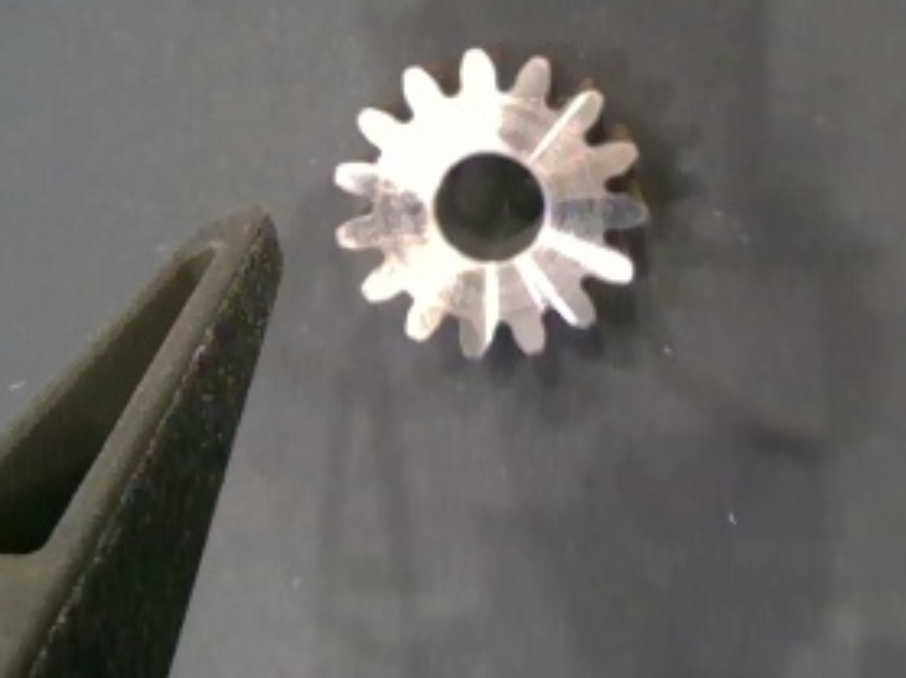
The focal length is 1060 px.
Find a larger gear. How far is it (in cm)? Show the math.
Pixel: (503, 281)
Endpoints: (490, 60), (490, 343)
Size in pixels = 343 - 60 = 283 px
True size ≈ 4.3 cm
Depth = focal length · true size / size in pixels = 1060 · 4.3 / 283 = 16.1 cm
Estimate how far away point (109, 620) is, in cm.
8.0
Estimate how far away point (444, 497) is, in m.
0.19
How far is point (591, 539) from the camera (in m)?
0.19
